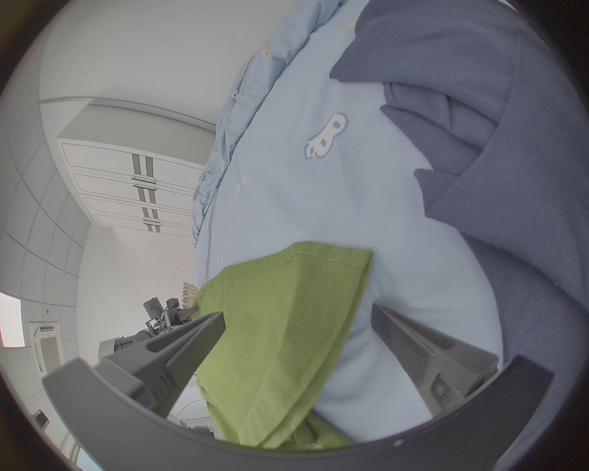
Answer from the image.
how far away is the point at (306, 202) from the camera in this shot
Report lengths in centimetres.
13.3 cm
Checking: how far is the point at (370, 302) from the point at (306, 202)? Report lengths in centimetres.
9.0 cm
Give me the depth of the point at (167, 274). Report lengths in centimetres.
209.9 cm
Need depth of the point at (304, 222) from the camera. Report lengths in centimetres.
13.1 cm
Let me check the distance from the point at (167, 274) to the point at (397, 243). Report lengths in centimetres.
295.9 cm
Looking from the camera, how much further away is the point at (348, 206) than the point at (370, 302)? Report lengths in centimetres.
2.2 cm
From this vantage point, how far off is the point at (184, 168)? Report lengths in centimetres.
107.6 cm
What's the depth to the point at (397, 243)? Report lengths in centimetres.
7.2 cm
